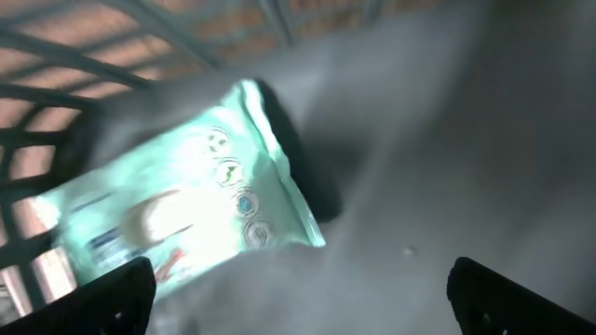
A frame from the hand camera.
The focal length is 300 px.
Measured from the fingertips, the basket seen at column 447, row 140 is 10.3 centimetres away.
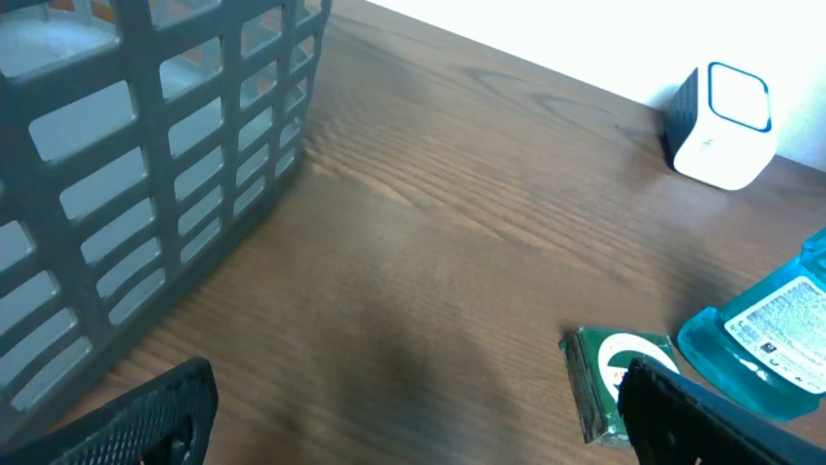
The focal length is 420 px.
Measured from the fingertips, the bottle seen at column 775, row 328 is 25.4 centimetres away.
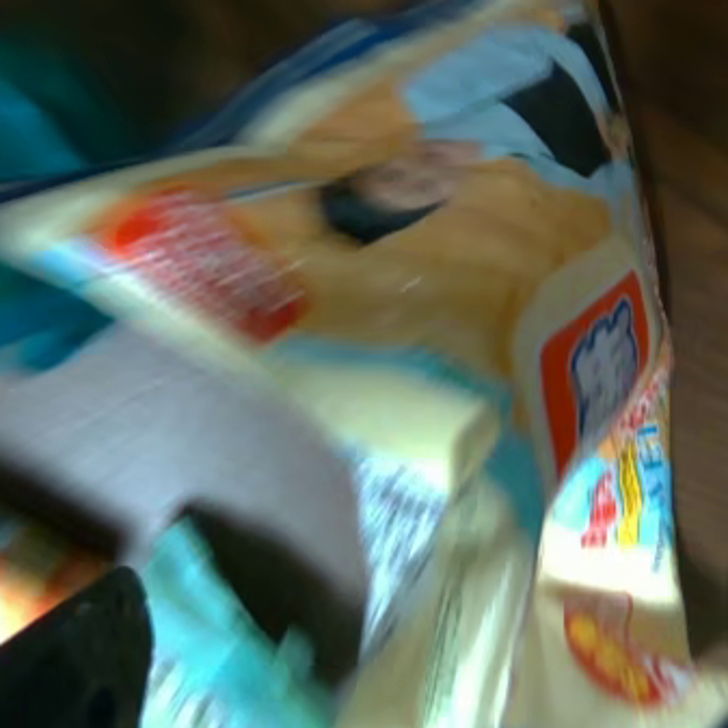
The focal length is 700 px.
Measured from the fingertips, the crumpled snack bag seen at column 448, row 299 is 4.5 centimetres away.
